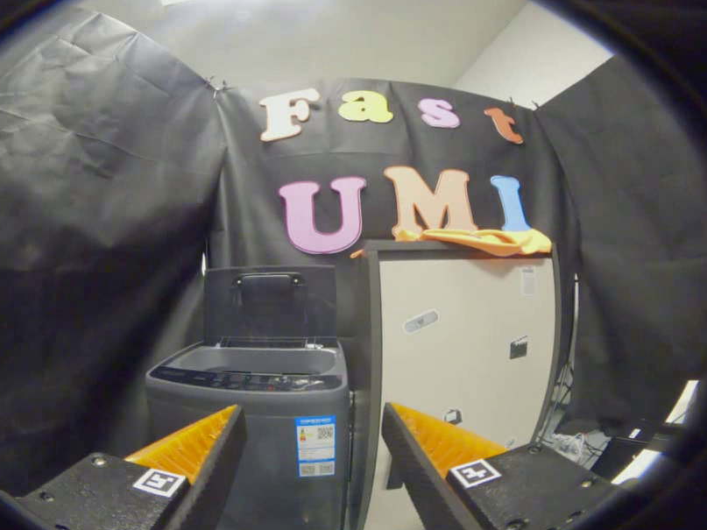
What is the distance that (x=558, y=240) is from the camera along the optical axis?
3.169ft

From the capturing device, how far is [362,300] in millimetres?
454

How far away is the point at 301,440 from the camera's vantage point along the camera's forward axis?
37.2 cm

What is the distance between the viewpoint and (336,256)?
3.108ft

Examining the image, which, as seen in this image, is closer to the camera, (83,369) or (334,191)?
(83,369)

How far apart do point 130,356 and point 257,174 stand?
0.807m

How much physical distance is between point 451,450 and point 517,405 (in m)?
0.477

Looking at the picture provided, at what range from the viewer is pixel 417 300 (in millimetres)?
409

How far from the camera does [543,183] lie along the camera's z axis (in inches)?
39.59

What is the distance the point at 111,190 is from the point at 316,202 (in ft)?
2.141

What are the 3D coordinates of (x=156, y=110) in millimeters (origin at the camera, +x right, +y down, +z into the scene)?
(-571, -575, 603)

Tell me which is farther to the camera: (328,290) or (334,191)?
(334,191)

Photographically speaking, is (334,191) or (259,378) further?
(334,191)

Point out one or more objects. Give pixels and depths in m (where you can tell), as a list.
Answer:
- pale cabinet (462,350): 0.409 m
- orange cloth (492,241): 0.409 m
- washer (251,437)

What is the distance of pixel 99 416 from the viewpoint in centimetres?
37.0

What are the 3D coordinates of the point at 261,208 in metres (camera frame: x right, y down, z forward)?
(-0.317, -0.236, 0.958)

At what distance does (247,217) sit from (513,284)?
2.748ft

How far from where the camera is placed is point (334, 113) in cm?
102.5
